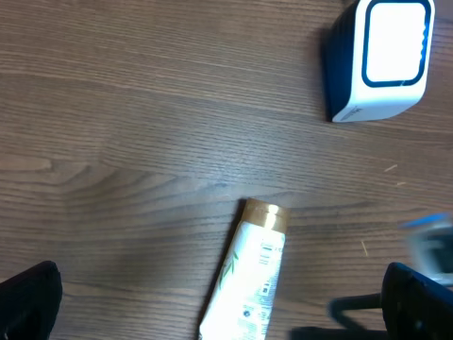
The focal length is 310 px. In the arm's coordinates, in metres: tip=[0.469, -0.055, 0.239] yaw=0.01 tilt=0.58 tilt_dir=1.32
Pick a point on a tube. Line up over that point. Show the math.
Tube: pixel (240, 307)
Spot straight below the gripper: (177, 224)
Gap right in the image ≈ 0.061 m
Gap up in the image ≈ -0.078 m
Image right, in the arm's axes = (cos(yaw), sin(yaw)) = (cos(0.01), sin(0.01)) = (1.000, 0.010)
Image up, in the arm's axes = (-sin(yaw), cos(yaw)) = (-0.010, 1.000)
Move = gap right · image right + gap up · image up = 0.061 · (1.000, 0.010) + (-0.078) · (-0.010, 1.000) = (0.062, -0.077) m
Target = tip + move = (0.469, -0.055) + (0.062, -0.077) = (0.531, -0.132) m
Distance to move = √(0.062² + (-0.077)²) = 0.099 m
Lined up before the move (within 0.02 m)? 0.099 ≥ 0.02, so no
